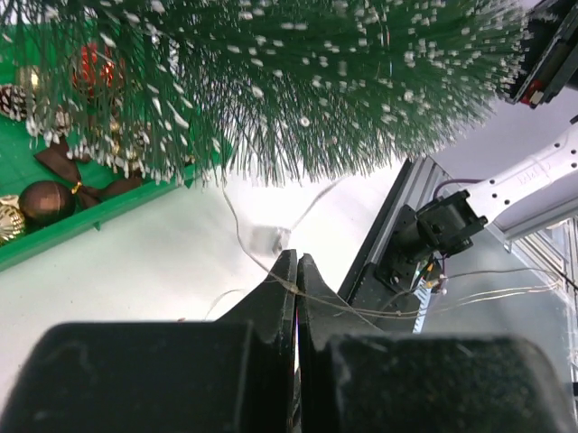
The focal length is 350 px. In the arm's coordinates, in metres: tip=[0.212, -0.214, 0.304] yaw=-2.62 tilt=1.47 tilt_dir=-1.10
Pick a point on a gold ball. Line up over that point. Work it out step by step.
Gold ball: at (13, 225)
Where the gripper would land: (166, 372)
Offset right in the picture: about -0.170 m
Offset up in the picture: about 0.108 m
Picture right, in the arm's axes = (cos(yaw), sin(yaw)) = (cos(-2.62), sin(-2.62)) = (-0.867, -0.498)
Picture up, in the arm's axes = (-sin(yaw), cos(yaw)) = (0.498, -0.867)
Move = offset right * picture right + offset up * picture up = -0.170 * (-0.867, -0.498) + 0.108 * (0.498, -0.867) = (0.201, -0.009) m
Target = tip + move = (0.212, -0.214) + (0.201, -0.009) = (0.413, -0.223) m
Length of the move = sqrt(0.201^2 + (-0.009)^2) = 0.201 m
Lined up already (within 0.02 m)? 0.201 >= 0.02, so no
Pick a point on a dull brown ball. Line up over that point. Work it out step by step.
Dull brown ball: at (47, 202)
Where the gripper would land: (166, 372)
Offset right in the picture: about -0.150 m
Offset up in the picture: about 0.134 m
Picture right, in the arm's axes = (cos(yaw), sin(yaw)) = (cos(-2.62), sin(-2.62)) = (-0.867, -0.498)
Picture up, in the arm's axes = (-sin(yaw), cos(yaw)) = (0.498, -0.867)
Move = offset right * picture right + offset up * picture up = -0.150 * (-0.867, -0.498) + 0.134 * (0.498, -0.867) = (0.197, -0.041) m
Target = tip + move = (0.212, -0.214) + (0.197, -0.041) = (0.409, -0.255) m
Length of the move = sqrt(0.197^2 + (-0.041)^2) = 0.201 m
Lined up already (within 0.02 m)? 0.201 >= 0.02, so no
